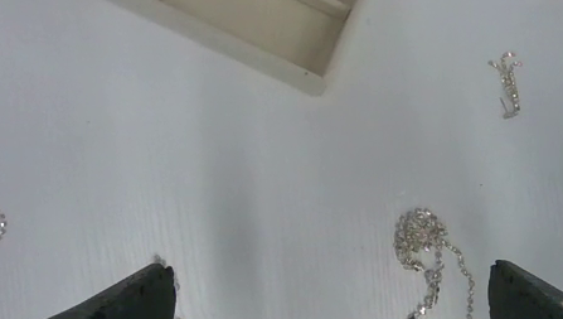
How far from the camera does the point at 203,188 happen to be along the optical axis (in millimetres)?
312

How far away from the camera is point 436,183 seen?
0.322 m

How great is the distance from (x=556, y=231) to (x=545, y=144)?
55mm

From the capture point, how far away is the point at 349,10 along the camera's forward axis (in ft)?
1.016

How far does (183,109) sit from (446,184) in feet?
0.526

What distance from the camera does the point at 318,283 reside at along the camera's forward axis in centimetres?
31.1

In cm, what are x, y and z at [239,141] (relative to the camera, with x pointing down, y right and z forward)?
(-0.9, -2.3, 31.6)

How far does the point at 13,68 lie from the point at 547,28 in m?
0.314

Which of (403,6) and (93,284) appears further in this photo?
(403,6)

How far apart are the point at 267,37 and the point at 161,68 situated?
62 mm

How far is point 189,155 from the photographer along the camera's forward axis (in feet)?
1.028

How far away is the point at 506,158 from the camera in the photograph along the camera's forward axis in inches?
12.88

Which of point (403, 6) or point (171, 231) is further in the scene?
point (403, 6)

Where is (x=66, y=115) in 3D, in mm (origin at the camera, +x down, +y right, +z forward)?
(-23, -115, 311)

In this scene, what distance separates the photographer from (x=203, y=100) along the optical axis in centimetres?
31.7

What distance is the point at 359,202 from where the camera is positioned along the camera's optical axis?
0.318m

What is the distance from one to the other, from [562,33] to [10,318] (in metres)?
0.365

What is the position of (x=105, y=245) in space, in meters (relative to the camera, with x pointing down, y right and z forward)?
(0.047, -0.095, 0.305)

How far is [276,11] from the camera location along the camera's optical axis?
1.055ft

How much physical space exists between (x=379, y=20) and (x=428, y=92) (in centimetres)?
5.2

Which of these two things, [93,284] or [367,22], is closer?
[93,284]
